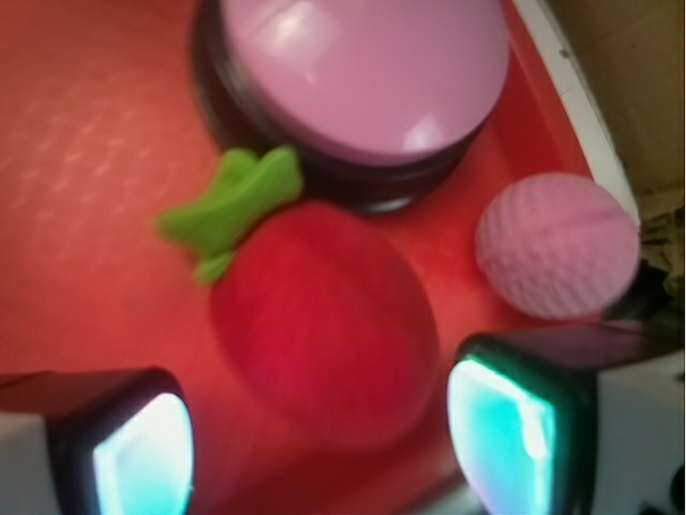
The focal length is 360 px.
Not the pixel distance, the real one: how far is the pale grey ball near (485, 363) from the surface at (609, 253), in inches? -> Not visible
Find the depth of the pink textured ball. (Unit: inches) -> 3.3 inches
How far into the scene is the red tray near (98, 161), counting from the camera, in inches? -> 3.6 inches
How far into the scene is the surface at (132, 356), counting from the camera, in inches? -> 3.6 inches
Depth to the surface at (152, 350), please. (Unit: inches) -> 3.6 inches
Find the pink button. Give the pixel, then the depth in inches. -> (364, 70), 3.0 inches
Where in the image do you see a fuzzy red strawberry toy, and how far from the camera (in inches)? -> (323, 323), 2.5 inches
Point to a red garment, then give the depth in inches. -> Can't see any red garment
